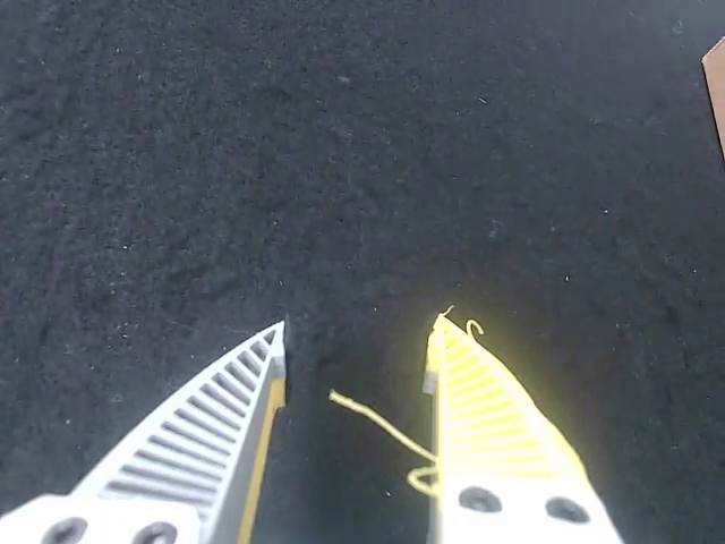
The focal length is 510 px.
the point at (594,99) z-depth = 0.261 m
nearest pick (the point at (483,211), the point at (334,314)) = the point at (334,314)
measured depth of the point at (425,461) = 0.167 m
camera-to-point at (452,282) distance = 0.197 m
distance from camera to the point at (449,228) = 0.208 m
depth at the point at (496,222) = 0.214 m
